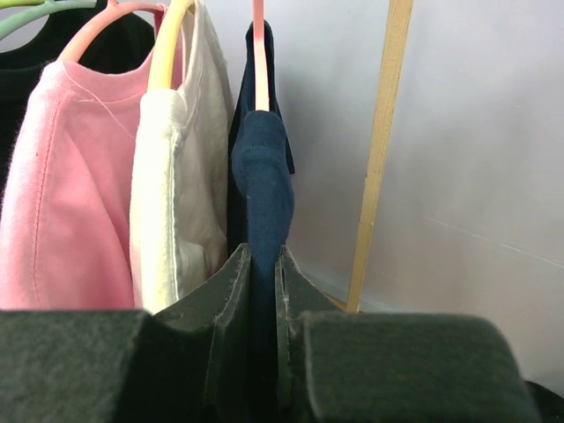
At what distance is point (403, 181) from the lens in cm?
46.7

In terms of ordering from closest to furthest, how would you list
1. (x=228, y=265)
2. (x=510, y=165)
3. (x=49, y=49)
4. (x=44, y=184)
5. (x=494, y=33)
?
(x=228, y=265) → (x=44, y=184) → (x=49, y=49) → (x=494, y=33) → (x=510, y=165)

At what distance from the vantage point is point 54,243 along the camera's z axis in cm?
18.3

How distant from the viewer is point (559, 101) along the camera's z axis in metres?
0.321

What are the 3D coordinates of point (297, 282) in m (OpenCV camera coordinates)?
(0.005, 0.021, 0.100)

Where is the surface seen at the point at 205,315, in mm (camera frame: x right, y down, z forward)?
(-16, 23, 76)

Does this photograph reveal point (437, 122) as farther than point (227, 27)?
No

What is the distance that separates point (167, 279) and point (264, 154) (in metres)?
0.070

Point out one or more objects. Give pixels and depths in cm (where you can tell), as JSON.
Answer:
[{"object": "wooden rack post", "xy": [379, 150], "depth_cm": 25.3}, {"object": "pink hanger", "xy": [257, 53]}]

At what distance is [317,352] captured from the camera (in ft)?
0.104

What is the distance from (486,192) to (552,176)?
0.065 metres

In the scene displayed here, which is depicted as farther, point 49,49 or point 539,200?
point 539,200

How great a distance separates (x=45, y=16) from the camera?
0.939 feet

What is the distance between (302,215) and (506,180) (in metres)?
0.328

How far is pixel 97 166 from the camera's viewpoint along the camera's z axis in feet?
0.714

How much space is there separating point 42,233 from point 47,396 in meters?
0.180

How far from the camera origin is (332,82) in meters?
0.445

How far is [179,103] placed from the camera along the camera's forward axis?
0.182 m
